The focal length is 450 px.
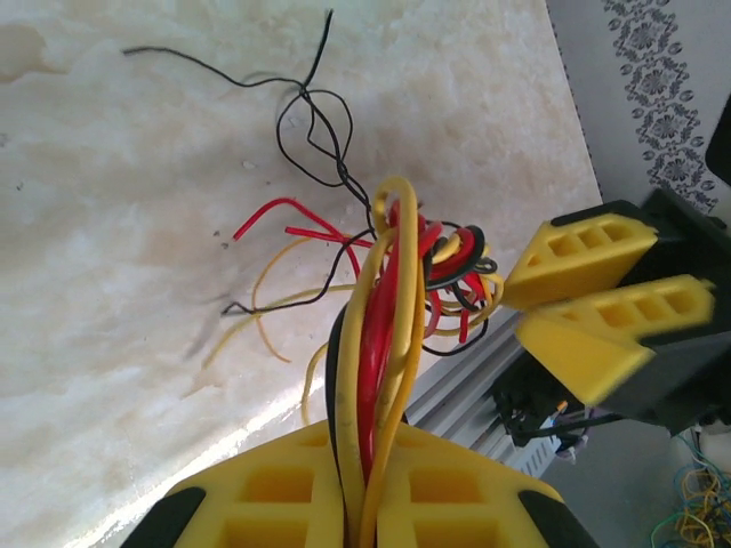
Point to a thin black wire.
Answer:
(308, 114)

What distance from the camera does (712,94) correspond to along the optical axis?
54.2cm

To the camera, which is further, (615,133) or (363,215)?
(615,133)

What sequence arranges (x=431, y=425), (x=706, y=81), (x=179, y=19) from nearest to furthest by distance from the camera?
(x=179, y=19) < (x=431, y=425) < (x=706, y=81)

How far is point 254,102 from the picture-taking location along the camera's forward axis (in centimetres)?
29.5

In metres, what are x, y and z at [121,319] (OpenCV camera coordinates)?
(-0.124, 0.022, 0.234)

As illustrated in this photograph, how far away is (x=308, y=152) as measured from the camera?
1.043 ft

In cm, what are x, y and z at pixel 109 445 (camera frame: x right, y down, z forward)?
(-12.6, 8.5, 22.5)

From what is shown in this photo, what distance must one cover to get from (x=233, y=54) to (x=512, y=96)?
327 mm

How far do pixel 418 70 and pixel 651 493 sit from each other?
2.060 feet

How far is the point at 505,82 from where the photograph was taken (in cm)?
48.6

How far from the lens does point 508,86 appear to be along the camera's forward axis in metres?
0.489

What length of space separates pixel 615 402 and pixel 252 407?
195 mm

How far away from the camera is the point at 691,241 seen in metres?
0.177

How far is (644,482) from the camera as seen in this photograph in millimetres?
598

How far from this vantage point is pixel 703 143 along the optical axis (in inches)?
22.29

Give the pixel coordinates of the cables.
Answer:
(386,285)

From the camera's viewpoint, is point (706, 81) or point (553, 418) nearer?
point (553, 418)

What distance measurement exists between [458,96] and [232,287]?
11.68 inches
